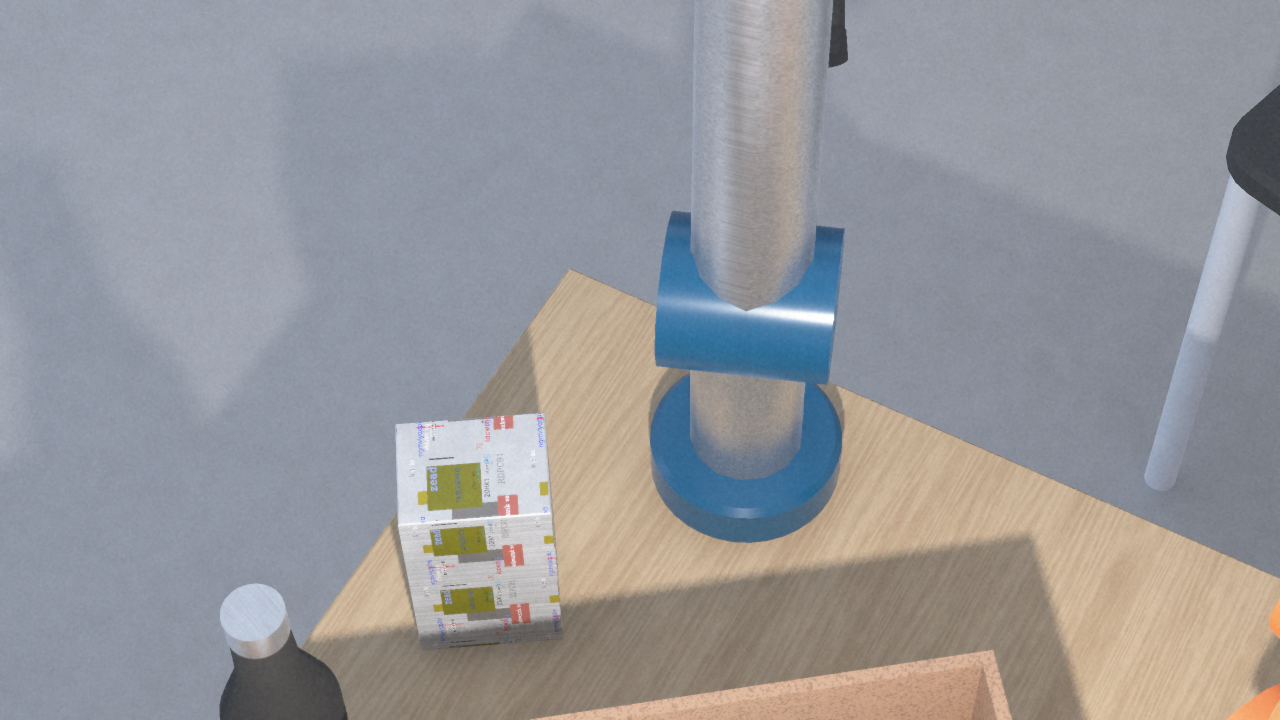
the box at [478, 530] distance to camera ... 1.26 m
pixel [842, 82] observed depth ... 2.47 m
pixel [842, 82] / the box at [478, 530] distance ... 1.30 m
